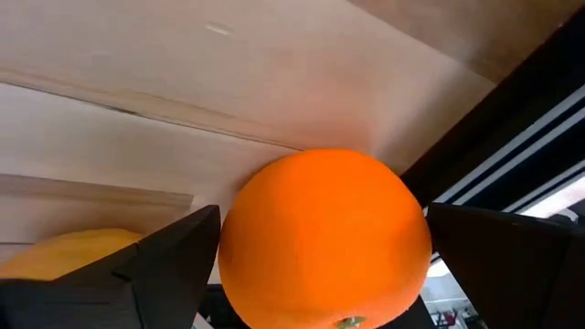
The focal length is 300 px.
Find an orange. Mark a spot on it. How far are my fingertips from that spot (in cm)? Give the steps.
Where the fingertips would meet: pixel (326, 214), depth ≈ 10.9 cm
Orange: pixel (325, 242), depth ≈ 8.8 cm
Forward = object depth - fingertip depth = 8.8 - 10.9 = -2.1 cm
Right of the fingertips ≈ -0.2 cm
Down from the fingertips ≈ 0.5 cm
Distance = √(forward² + right² + down²) = √((-2.1)² + (-0.2)² + 0.5²) = 2.2 cm
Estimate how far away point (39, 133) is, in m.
0.09
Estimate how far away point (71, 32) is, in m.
0.07
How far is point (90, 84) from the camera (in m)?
0.08
